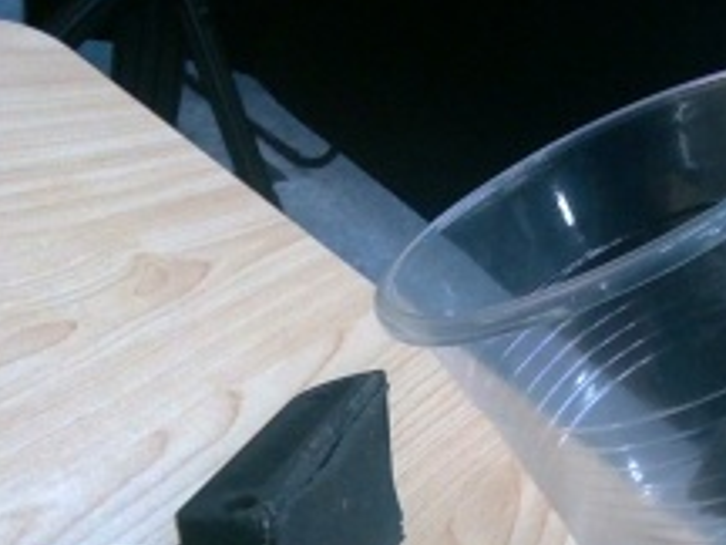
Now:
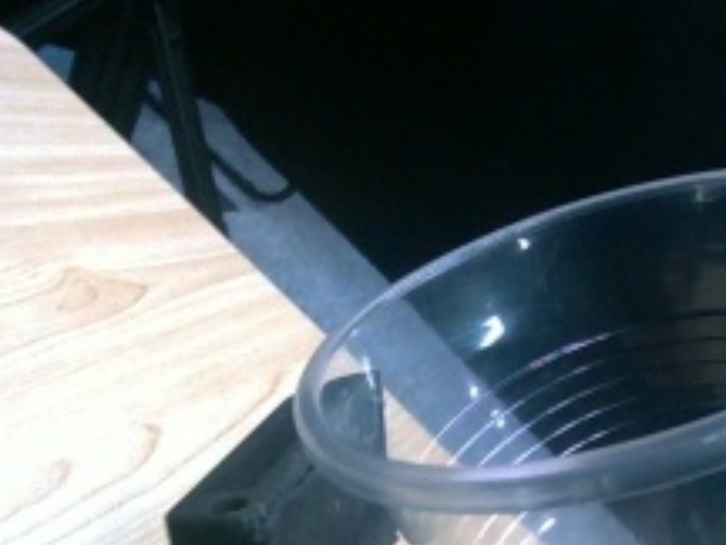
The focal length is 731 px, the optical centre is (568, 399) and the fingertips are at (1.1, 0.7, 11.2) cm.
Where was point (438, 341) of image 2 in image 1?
[480, 271]
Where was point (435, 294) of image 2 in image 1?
[469, 228]
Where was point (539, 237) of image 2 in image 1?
[551, 164]
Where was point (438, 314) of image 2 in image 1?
[469, 249]
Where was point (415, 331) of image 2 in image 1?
[458, 265]
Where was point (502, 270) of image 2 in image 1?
[523, 198]
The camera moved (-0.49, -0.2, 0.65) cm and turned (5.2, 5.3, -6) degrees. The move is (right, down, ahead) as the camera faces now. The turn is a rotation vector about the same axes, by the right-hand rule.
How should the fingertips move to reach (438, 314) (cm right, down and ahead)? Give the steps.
Same point in image 1: (469, 249)
Lens distortion: small
Without the rotation = (469, 249) rotated by (-5.2, -5.3, 6) degrees = (414, 302)
Disparity in x = 414 - 438 = -24 px
Pixels from centre = 414 - 568 = -154 px
Depth = (focal length · move right - pixels from centre · move ahead) / disparity = (731 · (-0.49) - (-154) · 0.65) / (-24) = (-358.19 - (-100.1)) / (-24) = -258.09 / (-24) = 10.8 cm
Right of the camera = (x - centre x) · depth / focal length = (438 - 568) · 10.8 / 731 = -1.9 cm
Down from the camera = (y - centre y) · depth / focal length = (314 - 399) · 10.8 / 731 = -1.3 cm
From the fingertips = (right, down, depth) - fingertips = (-1.9, -1.3, 10.8) - (1.1, 0.7, 11.2) = (-3.0, -2.0, -0.4) cm
Between the fingers? no
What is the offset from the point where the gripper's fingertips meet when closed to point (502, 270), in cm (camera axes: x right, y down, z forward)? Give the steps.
Same point in image 1: (523, 198)
Lens distortion: small
Without the rotation = (523, 198) rotated by (-5.2, -5.3, 6) degrees = (474, 259)
Disparity in x = 474 - 502 = -28 px
Pixels from centre = 474 - 568 = -94 px
Depth = (focal length · move right - pixels from centre · move ahead) / disparity = (731 · (-0.49) - (-94) · 0.65) / (-28) = (-358.19 - (-61.1)) / (-28) = -297.09 / (-28) = 10.6 cm
Right of the camera = (x - centre x) · depth / focal length = (502 - 568) · 10.6 / 731 = -1.0 cm
Down from the camera = (y - centre y) · depth / focal length = (270 - 399) · 10.6 / 731 = -1.9 cm
From the fingertips = (right, down, depth) - fingertips = (-1.0, -1.9, 10.6) - (1.1, 0.7, 11.2) = (-2.1, -2.6, -0.6) cm
Between the fingers? no
